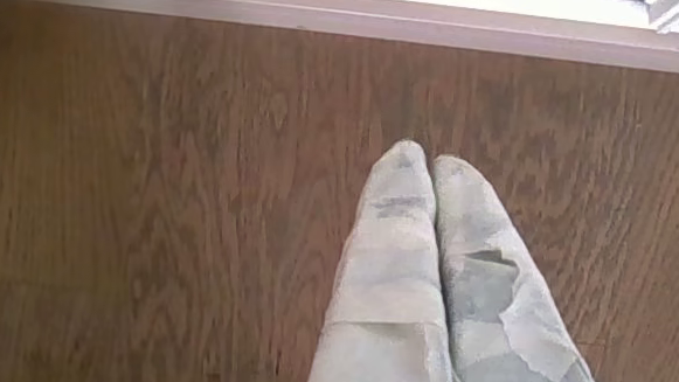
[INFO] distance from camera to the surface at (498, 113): 60.9 cm
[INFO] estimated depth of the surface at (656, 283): 60.9 cm
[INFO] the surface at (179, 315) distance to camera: 60.1 cm
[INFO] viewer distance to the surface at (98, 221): 60.4 cm
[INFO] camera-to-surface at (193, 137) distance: 60.7 cm
